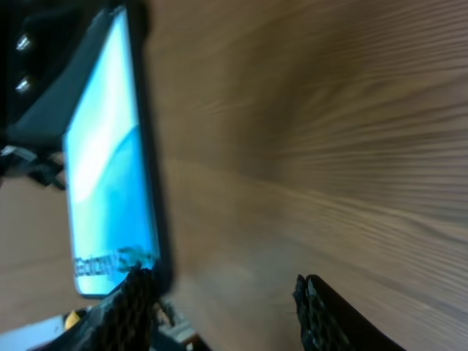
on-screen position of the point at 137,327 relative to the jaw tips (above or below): below
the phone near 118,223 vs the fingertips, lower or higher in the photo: higher
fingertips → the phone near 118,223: 5.0cm
